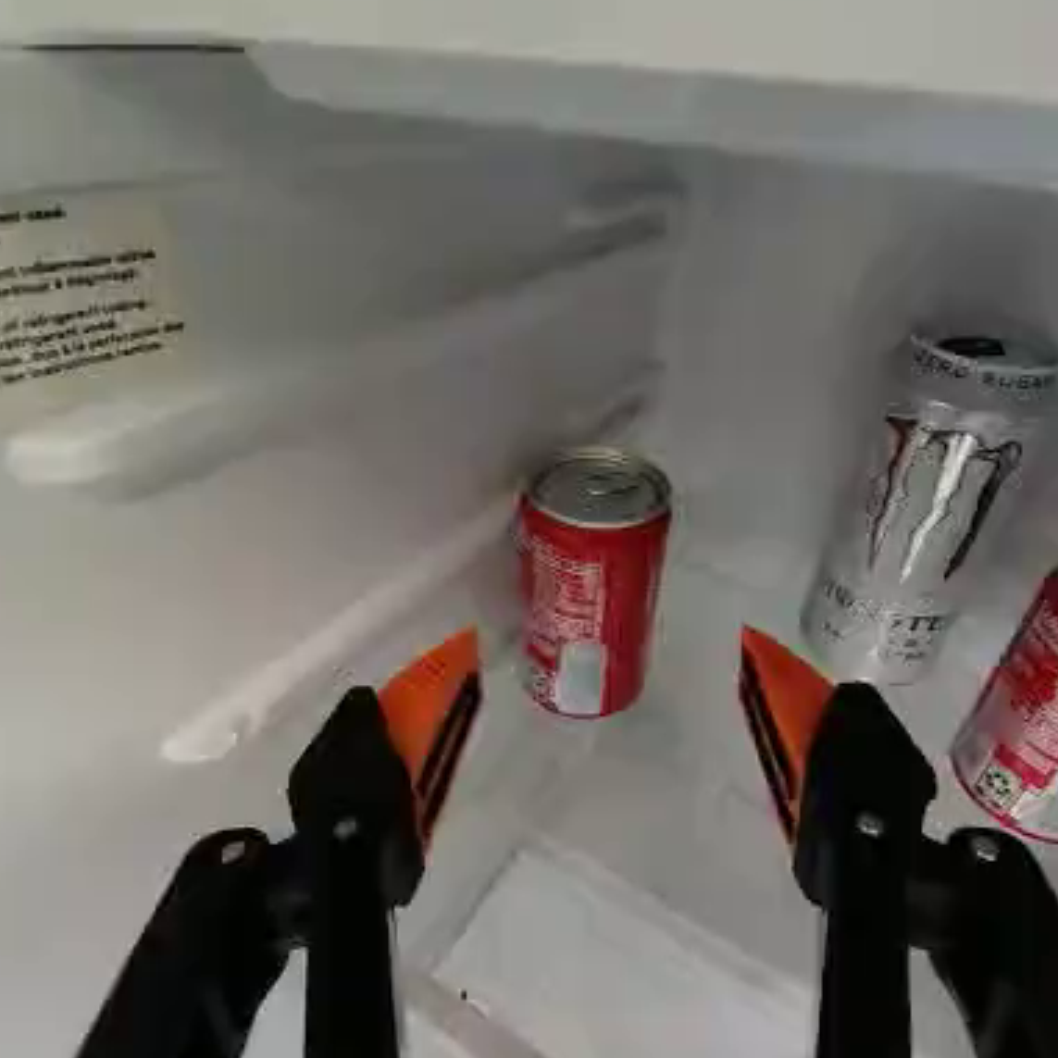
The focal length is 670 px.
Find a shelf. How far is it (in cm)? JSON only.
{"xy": [801, 26], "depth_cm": 5.1}
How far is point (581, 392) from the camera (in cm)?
28.6
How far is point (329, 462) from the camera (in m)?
0.181
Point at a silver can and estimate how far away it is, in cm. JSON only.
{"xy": [912, 520], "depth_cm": 25.6}
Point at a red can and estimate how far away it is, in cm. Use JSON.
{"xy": [598, 603], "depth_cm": 24.3}
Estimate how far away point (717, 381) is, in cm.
34.2
